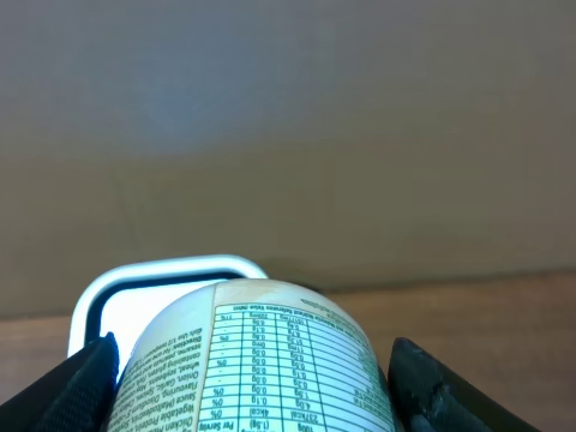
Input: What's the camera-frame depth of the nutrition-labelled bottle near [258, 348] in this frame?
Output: I'd estimate 7.0 centimeters.
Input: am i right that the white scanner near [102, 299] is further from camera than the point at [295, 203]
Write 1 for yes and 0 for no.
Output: 0
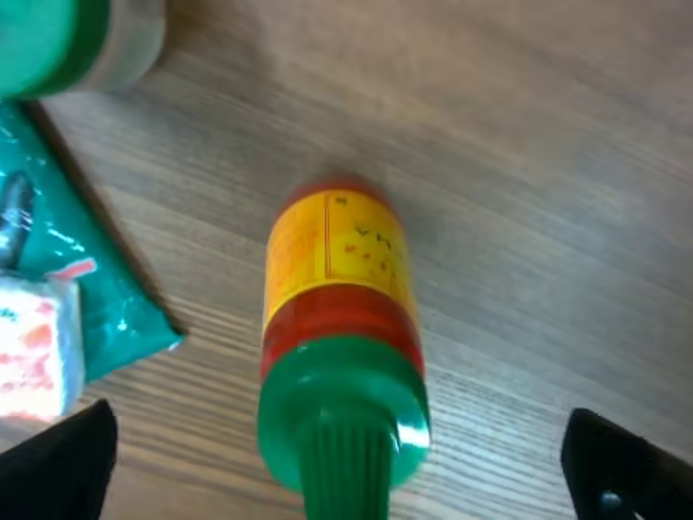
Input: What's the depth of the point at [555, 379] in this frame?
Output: I'd estimate 29.3 centimeters.
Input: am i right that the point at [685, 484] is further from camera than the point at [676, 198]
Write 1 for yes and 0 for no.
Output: 0
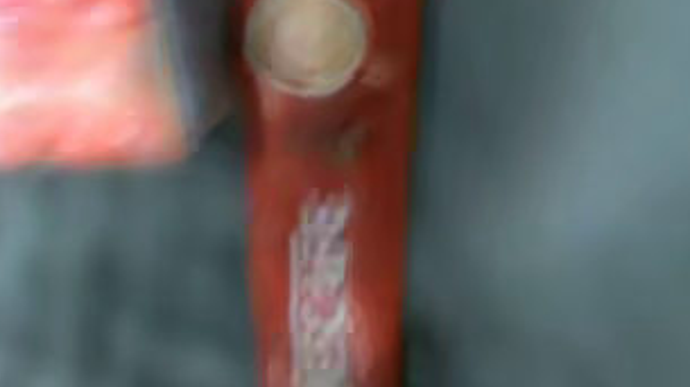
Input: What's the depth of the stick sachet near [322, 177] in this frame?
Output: I'd estimate 12.2 centimeters.
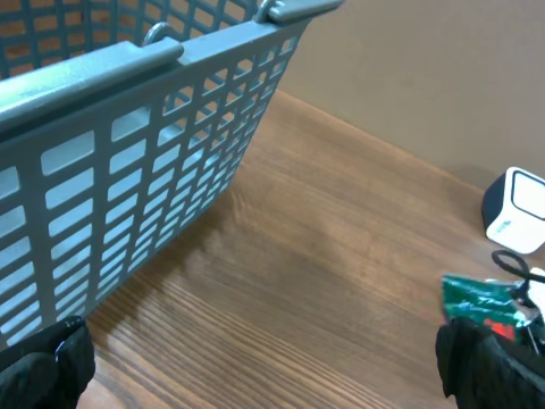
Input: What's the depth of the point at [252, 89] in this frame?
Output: I'd estimate 29.7 centimeters.
